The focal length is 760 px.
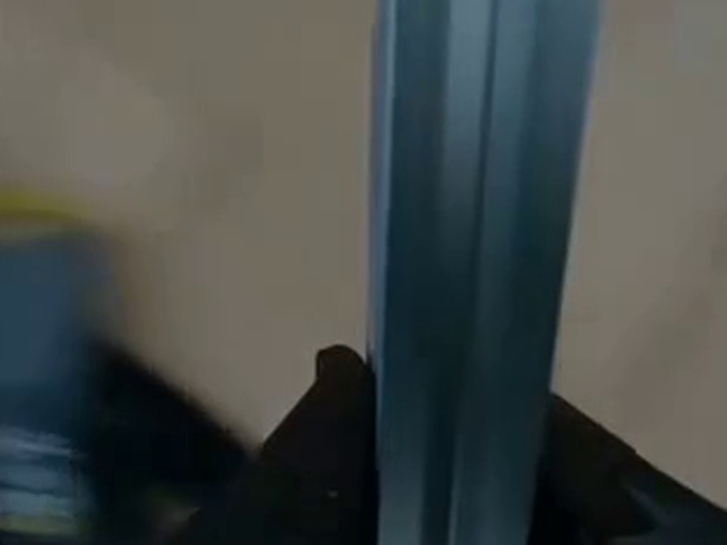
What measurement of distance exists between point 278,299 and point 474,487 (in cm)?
19.3

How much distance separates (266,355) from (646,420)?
0.133 m

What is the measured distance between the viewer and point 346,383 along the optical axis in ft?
0.313

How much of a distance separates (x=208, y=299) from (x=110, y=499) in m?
0.073

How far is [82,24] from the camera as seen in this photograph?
0.861 feet

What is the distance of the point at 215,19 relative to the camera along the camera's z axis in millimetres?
261

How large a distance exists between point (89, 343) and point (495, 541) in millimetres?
212

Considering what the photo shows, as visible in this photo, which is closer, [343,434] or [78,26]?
[343,434]

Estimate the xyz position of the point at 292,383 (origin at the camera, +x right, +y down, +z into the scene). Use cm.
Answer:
(-2.5, 3.9, 26.4)

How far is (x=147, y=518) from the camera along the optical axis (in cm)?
24.6

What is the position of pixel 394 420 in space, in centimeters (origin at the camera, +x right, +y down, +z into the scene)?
(0.3, 1.4, 7.3)

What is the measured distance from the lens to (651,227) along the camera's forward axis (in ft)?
0.852

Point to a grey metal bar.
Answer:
(490, 187)

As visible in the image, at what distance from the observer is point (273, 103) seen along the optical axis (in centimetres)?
26.2

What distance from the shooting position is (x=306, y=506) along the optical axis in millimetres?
64

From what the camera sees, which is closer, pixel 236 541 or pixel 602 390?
pixel 236 541

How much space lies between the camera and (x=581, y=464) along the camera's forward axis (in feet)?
0.241

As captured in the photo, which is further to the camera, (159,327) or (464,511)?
(159,327)
